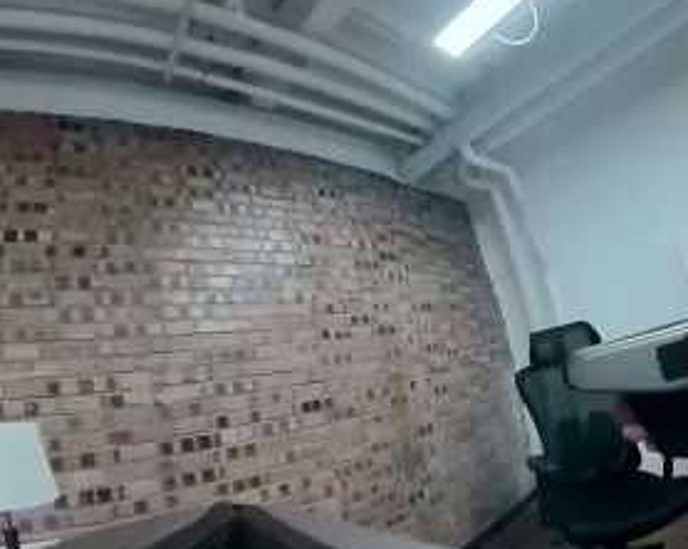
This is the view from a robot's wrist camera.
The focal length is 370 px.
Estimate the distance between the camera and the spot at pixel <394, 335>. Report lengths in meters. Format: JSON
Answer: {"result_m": 2.02}
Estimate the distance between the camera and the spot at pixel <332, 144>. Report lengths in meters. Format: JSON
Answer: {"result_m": 2.33}
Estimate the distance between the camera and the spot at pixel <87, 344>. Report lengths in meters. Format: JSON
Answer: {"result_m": 1.00}
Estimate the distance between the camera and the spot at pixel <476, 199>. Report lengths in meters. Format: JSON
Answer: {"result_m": 3.31}
